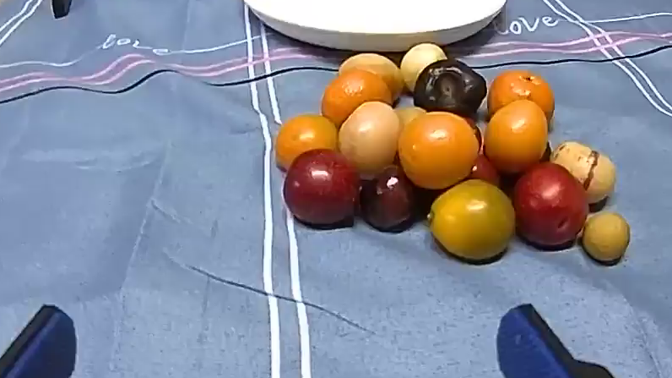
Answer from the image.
### Does the dark red fruit at pixel [390, 200] fit in 2 centimeters of space side to side?
no

### Camera distance of the dark red fruit at pixel [390, 200]? I need it in cm. Answer in a sentence.
I'd estimate 25.9 centimeters.

